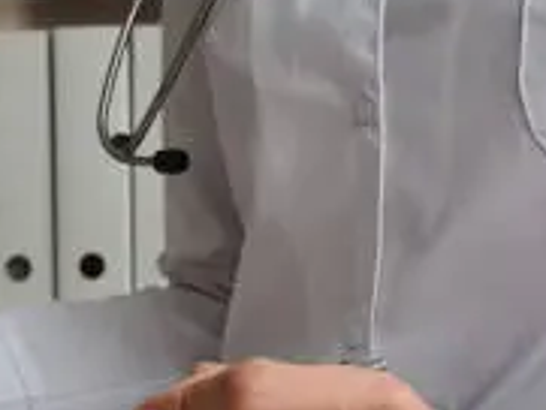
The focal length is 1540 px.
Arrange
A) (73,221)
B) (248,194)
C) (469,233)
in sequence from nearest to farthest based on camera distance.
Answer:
(469,233)
(248,194)
(73,221)

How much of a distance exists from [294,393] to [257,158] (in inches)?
16.2

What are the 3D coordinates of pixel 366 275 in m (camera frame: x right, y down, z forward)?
(0.05, 0.04, 0.78)

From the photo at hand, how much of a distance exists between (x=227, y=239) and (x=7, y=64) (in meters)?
0.67

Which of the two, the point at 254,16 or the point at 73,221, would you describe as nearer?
the point at 254,16

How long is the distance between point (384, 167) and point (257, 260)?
12 centimetres

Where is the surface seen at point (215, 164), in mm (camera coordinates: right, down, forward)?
(-36, -26, 997)

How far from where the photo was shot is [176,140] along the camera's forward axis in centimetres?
103

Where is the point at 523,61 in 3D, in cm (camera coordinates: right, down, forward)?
(12, -7, 73)

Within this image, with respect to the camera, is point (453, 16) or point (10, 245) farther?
point (10, 245)

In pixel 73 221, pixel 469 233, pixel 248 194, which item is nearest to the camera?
pixel 469 233

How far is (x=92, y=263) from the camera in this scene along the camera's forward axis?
1.56 metres

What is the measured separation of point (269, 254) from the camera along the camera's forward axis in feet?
2.78

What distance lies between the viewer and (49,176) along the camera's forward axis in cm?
158

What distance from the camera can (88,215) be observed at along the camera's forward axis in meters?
1.57

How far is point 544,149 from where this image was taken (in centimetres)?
72

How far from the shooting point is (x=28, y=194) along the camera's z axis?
158 cm

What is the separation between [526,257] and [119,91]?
0.91 meters

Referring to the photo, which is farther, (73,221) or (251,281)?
(73,221)

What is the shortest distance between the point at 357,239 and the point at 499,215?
8 centimetres

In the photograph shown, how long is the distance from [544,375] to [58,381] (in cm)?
31

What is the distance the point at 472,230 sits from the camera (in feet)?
2.45

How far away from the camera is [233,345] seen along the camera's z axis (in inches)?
35.2
